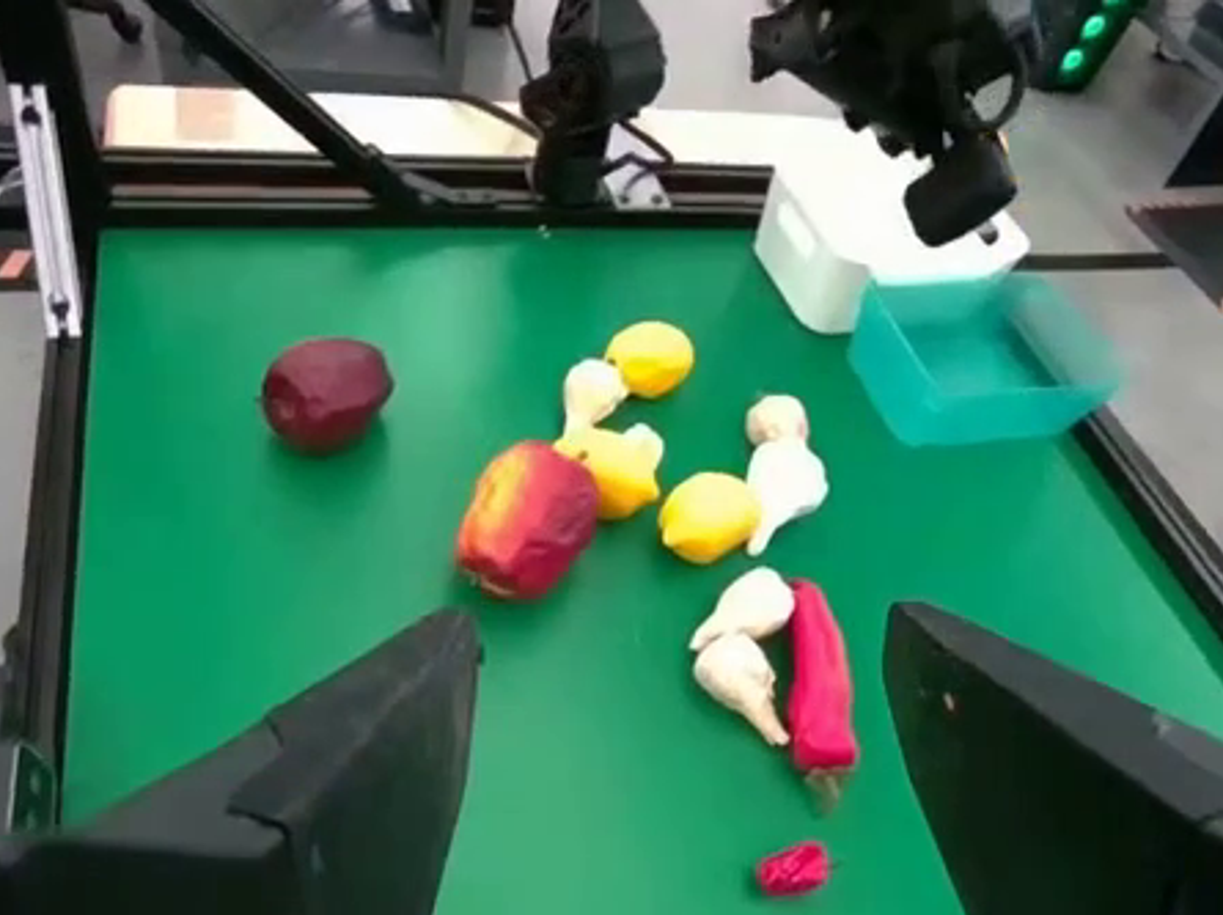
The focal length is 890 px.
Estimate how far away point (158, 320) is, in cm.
61.3
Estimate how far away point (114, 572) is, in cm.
49.1
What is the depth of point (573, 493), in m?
0.494
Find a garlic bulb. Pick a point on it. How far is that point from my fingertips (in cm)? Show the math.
Where the fingertips would meet: at (691, 642), depth ≈ 10.9 cm
Garlic bulb: at (757, 603), depth ≈ 52.1 cm
Forward = object depth − fingertip depth = 52.1 − 10.9 = 41.2 cm
Right of the fingertips ≈ 7.9 cm
Down from the fingertips ≈ 4.7 cm
Total distance = √(forward² + right² + down²) = √(41.2² + 7.9² + 4.7²) = 42.2 cm
